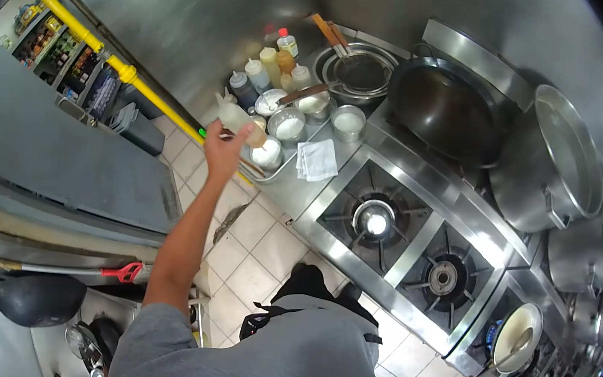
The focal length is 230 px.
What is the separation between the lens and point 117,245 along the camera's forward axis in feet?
3.043

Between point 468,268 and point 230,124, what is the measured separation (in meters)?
0.872

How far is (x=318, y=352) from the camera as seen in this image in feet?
0.864

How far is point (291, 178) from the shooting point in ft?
2.763

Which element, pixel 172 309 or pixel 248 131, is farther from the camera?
pixel 248 131

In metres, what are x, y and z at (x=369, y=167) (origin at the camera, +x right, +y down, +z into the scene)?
(0.245, -0.078, 0.808)

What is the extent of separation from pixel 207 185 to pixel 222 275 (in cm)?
134.1

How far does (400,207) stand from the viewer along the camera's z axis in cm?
76.2

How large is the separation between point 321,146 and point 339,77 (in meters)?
0.311

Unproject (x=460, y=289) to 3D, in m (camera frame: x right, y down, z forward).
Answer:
(0.611, 0.371, 0.666)

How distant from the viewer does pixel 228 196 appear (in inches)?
66.18

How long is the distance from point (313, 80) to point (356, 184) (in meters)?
0.430

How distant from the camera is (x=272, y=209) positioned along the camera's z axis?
1607 mm

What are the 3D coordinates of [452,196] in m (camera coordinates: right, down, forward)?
(0.550, 0.022, 0.717)

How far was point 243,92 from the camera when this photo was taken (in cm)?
81.8

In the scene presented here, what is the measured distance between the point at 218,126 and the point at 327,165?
44.9 centimetres

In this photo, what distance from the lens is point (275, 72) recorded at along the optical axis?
0.828 m

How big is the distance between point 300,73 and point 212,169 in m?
0.570

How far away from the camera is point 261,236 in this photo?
1.571 meters
